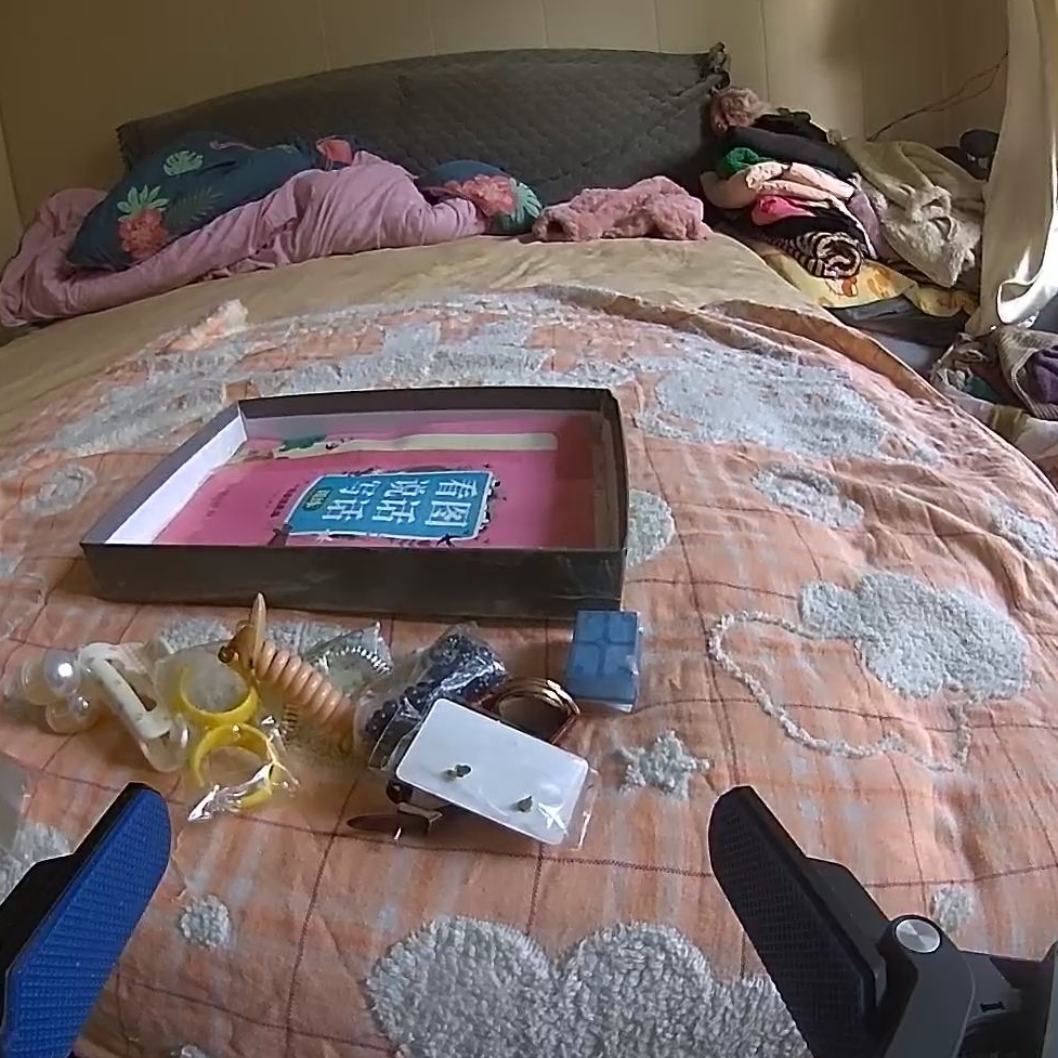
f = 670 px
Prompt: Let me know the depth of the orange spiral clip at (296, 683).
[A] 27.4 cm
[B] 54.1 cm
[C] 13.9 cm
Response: [A] 27.4 cm

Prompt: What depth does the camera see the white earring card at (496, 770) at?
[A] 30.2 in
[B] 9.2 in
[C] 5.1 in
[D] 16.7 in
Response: [B] 9.2 in

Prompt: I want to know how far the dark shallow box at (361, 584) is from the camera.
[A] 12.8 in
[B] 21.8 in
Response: [A] 12.8 in

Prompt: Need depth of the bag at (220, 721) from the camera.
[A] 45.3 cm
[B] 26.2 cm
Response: [B] 26.2 cm

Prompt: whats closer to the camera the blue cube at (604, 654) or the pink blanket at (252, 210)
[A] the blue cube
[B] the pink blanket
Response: [A] the blue cube

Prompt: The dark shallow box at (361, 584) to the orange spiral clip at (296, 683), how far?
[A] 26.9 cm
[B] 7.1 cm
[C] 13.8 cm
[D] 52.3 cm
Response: [B] 7.1 cm

